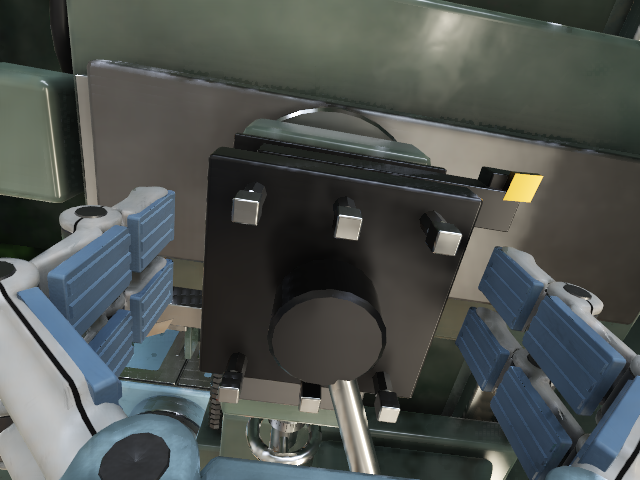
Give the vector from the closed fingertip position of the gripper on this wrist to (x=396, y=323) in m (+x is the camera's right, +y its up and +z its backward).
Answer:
(0.031, -0.025, -0.022)

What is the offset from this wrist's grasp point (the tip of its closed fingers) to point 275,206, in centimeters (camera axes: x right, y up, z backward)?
(-2.1, 2.6, 0.1)

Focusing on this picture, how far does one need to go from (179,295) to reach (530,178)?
189 mm

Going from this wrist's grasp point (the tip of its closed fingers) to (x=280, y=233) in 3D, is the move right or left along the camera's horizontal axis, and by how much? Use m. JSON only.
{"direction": "left", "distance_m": 0.019}

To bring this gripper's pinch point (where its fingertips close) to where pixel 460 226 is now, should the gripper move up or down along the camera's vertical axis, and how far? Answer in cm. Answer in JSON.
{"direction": "up", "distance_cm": 1.9}

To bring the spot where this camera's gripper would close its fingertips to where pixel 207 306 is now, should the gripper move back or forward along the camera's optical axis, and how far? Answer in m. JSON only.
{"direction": "forward", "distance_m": 0.018}

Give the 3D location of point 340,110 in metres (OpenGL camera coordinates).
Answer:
(0.013, 0.084, -0.243)

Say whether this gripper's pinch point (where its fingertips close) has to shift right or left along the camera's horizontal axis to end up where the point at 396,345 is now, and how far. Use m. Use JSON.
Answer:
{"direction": "right", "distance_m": 0.033}

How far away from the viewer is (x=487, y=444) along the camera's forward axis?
0.472 metres

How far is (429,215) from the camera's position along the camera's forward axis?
144 mm

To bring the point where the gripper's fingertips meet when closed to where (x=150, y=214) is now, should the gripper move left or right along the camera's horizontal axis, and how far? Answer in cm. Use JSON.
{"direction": "left", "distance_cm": 5.6}

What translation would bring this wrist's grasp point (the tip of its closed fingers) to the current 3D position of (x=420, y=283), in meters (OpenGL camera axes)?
(0.040, -0.005, -0.014)

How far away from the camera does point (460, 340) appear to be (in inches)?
6.16

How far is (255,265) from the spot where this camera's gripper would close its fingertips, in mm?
32

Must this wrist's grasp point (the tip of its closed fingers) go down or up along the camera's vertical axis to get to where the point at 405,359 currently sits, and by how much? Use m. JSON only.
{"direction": "down", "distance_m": 0.044}

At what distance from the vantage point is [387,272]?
16.0 cm

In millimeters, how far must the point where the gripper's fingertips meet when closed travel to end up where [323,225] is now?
19

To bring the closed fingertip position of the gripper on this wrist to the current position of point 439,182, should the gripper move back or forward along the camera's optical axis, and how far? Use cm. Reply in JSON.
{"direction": "forward", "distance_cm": 2.6}

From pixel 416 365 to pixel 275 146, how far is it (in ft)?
0.412

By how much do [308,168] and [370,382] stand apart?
110 millimetres
